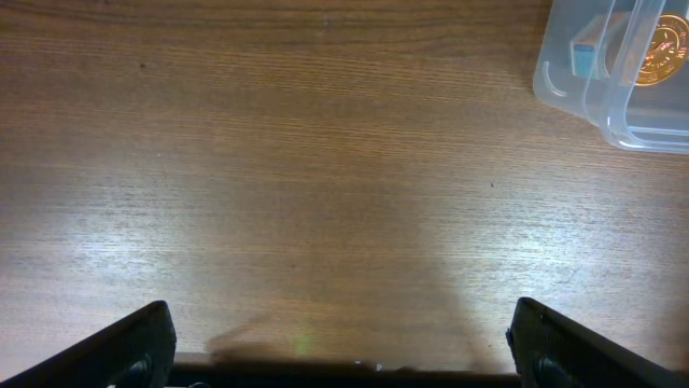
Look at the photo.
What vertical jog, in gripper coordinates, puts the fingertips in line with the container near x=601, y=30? up 7.0 cm
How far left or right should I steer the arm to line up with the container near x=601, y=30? right 13.6 cm
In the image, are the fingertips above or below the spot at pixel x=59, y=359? above
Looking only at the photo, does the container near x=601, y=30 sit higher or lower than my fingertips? higher
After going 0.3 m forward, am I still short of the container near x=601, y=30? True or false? false
